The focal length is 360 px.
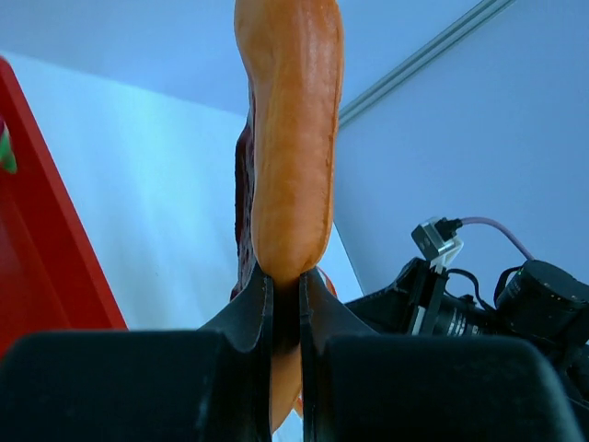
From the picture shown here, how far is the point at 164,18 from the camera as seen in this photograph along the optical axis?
498 millimetres

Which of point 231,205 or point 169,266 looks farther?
point 231,205

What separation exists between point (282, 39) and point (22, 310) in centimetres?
38.8

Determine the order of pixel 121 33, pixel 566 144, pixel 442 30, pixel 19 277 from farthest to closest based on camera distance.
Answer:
pixel 442 30 → pixel 566 144 → pixel 121 33 → pixel 19 277

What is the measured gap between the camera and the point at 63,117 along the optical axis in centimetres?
47.5

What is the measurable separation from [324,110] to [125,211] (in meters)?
0.443

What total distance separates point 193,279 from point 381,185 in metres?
0.547

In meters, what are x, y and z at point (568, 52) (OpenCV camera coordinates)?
(0.502, -0.316, 0.655)

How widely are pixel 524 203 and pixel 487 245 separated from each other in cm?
10.9

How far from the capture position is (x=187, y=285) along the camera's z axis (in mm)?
503

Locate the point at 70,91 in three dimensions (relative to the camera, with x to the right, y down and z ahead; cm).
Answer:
(-31.8, -18.7, 50.0)

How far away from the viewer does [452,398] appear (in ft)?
0.101

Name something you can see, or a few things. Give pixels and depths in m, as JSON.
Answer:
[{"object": "orange rind", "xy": [290, 138], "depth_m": 0.109}]

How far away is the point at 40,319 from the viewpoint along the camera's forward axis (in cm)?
36.0

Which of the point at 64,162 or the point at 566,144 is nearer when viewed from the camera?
the point at 64,162

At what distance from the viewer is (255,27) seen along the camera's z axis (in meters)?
0.114

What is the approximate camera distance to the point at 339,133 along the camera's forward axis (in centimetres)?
95.9

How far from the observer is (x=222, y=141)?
69.4 centimetres
